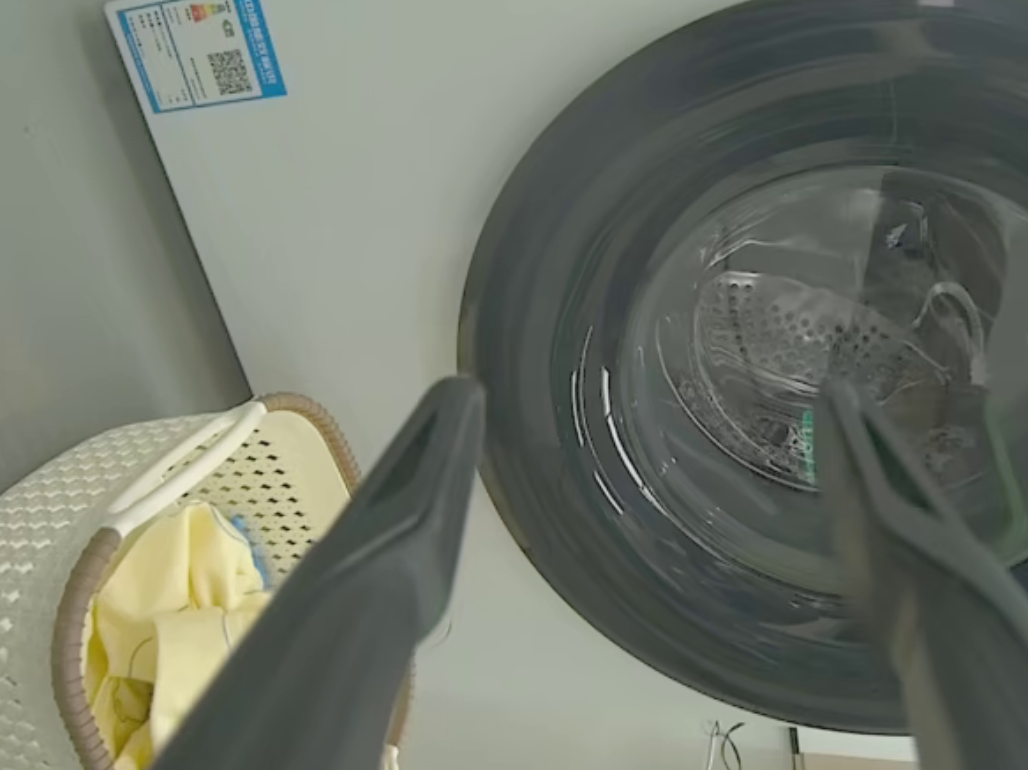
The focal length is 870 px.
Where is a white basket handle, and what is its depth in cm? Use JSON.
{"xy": [145, 496], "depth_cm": 40.1}
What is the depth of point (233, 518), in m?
0.571
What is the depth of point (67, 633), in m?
0.357
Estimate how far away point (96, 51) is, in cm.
54.5
